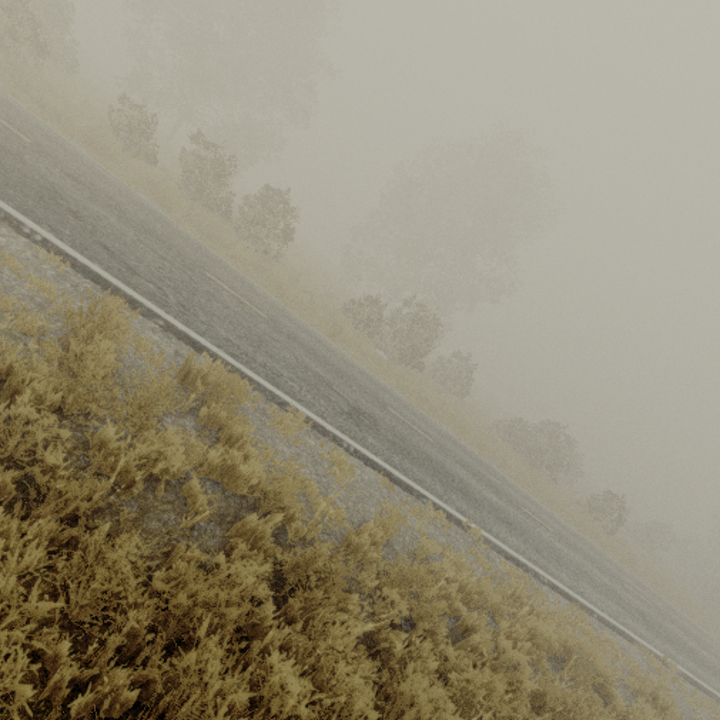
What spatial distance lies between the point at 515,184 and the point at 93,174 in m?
31.2

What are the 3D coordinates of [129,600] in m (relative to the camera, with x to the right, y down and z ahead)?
(-1.44, 1.50, 2.77)

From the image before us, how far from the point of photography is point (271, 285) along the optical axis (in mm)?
16511

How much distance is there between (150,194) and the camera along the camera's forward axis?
14.1 meters

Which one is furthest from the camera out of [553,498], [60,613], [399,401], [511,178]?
[511,178]

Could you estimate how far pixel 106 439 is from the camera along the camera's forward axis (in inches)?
149

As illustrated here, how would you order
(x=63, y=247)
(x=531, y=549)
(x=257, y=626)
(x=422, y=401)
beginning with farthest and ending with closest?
1. (x=422, y=401)
2. (x=531, y=549)
3. (x=63, y=247)
4. (x=257, y=626)

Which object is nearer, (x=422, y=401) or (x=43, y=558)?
(x=43, y=558)

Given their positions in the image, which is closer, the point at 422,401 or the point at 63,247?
the point at 63,247

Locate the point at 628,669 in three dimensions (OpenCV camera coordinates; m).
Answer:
(5.52, 6.40, 9.73)

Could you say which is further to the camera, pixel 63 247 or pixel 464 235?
pixel 464 235

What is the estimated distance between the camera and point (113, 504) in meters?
3.69

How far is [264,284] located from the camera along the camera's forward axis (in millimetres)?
15307

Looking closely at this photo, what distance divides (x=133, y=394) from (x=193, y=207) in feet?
49.2

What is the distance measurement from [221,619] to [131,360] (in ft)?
11.2

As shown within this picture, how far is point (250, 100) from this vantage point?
32274 millimetres

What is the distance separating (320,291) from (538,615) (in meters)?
18.1

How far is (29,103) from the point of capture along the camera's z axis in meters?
12.9

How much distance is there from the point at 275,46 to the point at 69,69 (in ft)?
52.8

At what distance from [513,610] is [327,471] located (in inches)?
156

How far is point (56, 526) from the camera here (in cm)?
297

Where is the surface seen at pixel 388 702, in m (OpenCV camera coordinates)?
(0.25, 3.04, 4.08)

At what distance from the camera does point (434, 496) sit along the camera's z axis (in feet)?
30.5
